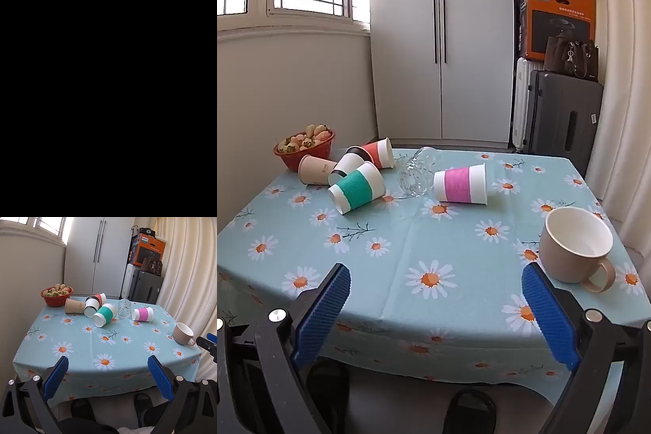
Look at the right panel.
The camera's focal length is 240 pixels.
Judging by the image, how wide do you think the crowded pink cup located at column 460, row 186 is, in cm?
That'd be about 6.2 centimeters.

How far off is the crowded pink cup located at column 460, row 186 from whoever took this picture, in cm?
Its depth is about 41.1 centimeters.

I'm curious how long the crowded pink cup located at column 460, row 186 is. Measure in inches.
3.6 inches end to end.

